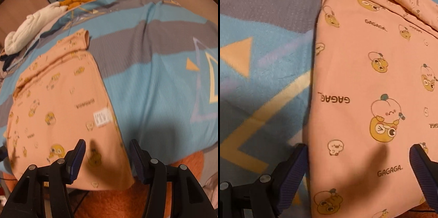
How much distance separates the camera from the surface at (322, 160)?
The estimated depth of the surface at (322, 160) from the camera is 11.4 cm.
Out of the peach printed garment at (387, 80) and the surface at (362, 212), which is closer in?
Out of the peach printed garment at (387, 80) and the surface at (362, 212), closest to the camera is the surface at (362, 212).
How far into the scene is the surface at (434, 180), counting from the camera?
The distance from the camera to the surface at (434, 180) comes out to 6.3 cm.
